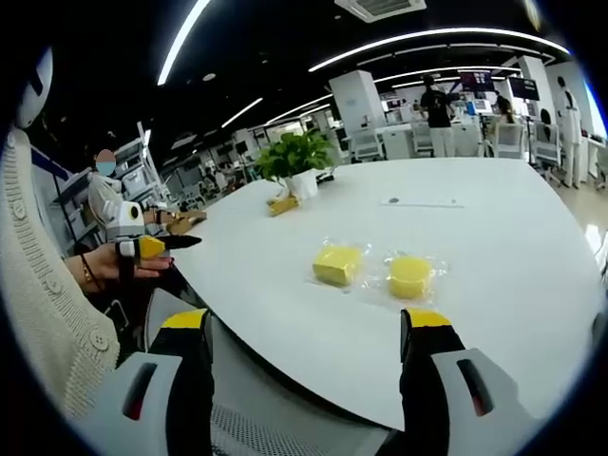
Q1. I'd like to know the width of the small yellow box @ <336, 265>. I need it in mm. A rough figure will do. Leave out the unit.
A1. 95

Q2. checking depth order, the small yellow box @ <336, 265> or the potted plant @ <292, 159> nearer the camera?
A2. small yellow box

